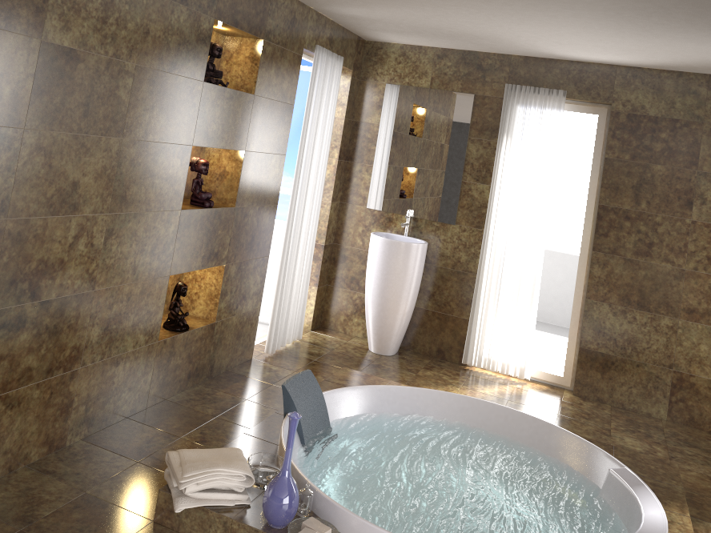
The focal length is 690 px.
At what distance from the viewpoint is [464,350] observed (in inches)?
226

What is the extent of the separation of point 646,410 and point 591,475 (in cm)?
170

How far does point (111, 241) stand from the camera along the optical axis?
131 inches

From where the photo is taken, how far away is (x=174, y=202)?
3.73 meters

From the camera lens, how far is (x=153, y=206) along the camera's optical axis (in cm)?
357

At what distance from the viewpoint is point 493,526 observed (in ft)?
10.8

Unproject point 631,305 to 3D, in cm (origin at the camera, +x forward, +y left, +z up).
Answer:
(532, -202, -27)

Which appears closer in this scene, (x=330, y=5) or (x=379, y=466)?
(x=379, y=466)

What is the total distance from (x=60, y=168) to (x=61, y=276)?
0.49 meters

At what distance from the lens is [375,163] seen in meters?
5.87

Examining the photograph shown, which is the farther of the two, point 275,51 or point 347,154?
point 347,154

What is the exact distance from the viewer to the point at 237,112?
4.10 m

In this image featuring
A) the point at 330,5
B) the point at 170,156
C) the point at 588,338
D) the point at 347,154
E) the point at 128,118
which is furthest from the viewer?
the point at 347,154

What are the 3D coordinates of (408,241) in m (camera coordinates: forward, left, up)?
(5.79, -0.44, 0.21)

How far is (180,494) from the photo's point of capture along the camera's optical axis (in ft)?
9.63

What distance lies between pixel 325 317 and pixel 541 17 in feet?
10.6

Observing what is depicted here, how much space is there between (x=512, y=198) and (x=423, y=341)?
1363 mm

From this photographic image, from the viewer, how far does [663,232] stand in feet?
17.0

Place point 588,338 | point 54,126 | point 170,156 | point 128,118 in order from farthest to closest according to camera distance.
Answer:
point 588,338
point 170,156
point 128,118
point 54,126

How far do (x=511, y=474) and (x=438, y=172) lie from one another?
2585 millimetres

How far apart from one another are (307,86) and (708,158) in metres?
3.14

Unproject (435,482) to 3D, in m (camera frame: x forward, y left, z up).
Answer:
(3.57, -0.37, -0.97)

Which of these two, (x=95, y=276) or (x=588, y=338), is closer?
(x=95, y=276)
